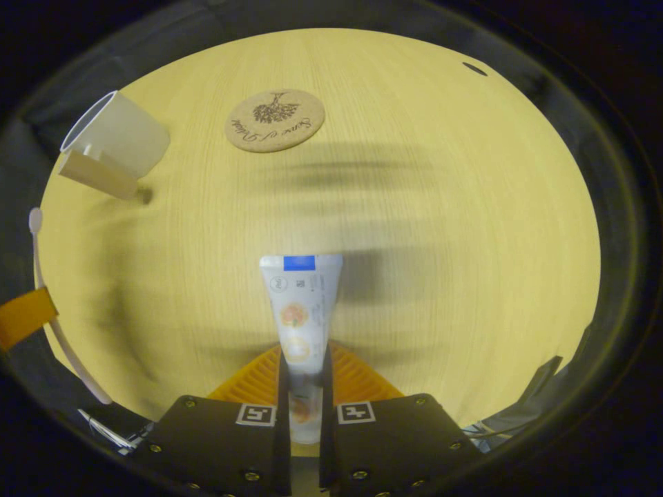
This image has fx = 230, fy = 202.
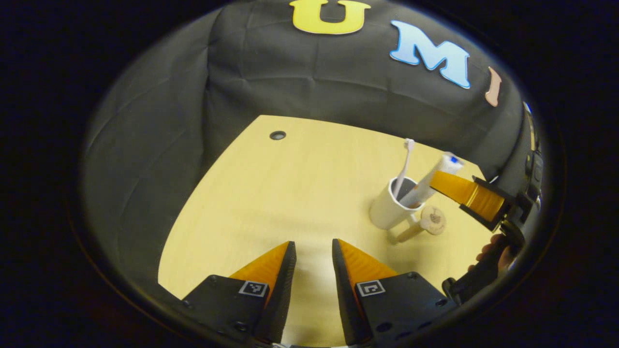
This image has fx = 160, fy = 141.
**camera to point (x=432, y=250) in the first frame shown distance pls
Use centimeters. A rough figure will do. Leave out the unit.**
17

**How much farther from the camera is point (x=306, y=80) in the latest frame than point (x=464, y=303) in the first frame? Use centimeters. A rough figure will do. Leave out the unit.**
36

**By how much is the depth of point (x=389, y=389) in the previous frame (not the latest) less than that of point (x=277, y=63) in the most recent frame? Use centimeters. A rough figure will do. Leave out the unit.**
39

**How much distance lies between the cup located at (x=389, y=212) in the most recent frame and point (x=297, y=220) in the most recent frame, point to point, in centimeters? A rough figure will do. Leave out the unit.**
18

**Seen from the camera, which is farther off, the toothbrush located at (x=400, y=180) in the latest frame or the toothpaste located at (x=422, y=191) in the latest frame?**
toothbrush

